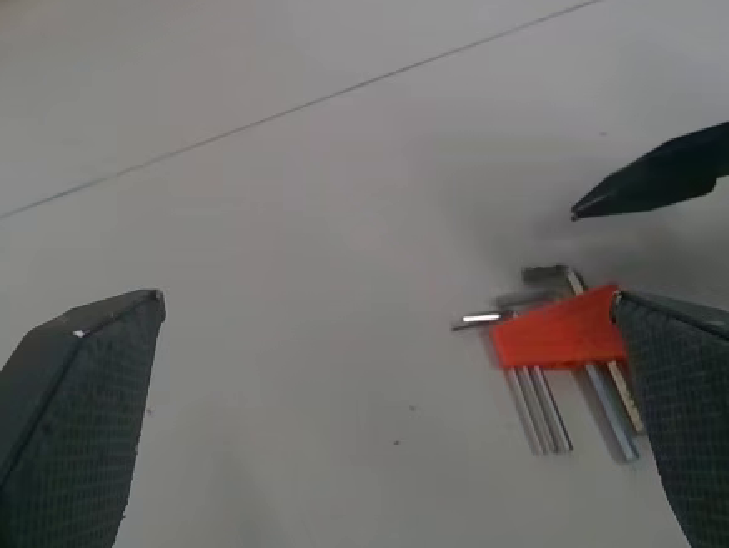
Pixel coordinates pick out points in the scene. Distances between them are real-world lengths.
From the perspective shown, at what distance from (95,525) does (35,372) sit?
1.9cm

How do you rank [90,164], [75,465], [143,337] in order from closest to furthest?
[75,465] < [143,337] < [90,164]

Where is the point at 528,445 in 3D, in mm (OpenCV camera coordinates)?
(49, 51, 201)

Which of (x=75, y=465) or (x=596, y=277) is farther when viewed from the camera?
(x=596, y=277)

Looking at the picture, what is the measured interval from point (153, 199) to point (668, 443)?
0.210 metres

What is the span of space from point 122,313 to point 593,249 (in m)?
0.199

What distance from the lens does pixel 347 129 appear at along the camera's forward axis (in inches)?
11.08

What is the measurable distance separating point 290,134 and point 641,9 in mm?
209

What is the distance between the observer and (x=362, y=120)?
0.285 m

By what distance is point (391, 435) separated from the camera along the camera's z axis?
0.651 ft

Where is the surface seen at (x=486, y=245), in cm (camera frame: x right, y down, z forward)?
(4.5, -1.1, 24.6)

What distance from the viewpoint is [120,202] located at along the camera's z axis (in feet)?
0.819

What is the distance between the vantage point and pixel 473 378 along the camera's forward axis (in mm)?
214

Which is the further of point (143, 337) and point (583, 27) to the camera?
point (583, 27)

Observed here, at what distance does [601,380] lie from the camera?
215 mm

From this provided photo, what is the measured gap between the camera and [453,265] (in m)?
0.239

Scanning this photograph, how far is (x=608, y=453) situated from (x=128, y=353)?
0.160m

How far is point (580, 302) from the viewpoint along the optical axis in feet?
0.728

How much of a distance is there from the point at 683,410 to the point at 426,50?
0.266 metres

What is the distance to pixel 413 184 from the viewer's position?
10.32 inches

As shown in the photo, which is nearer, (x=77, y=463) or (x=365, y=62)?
(x=77, y=463)

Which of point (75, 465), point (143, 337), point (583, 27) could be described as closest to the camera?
point (75, 465)

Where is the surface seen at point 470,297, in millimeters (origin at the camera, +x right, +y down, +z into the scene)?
(36, 8, 232)
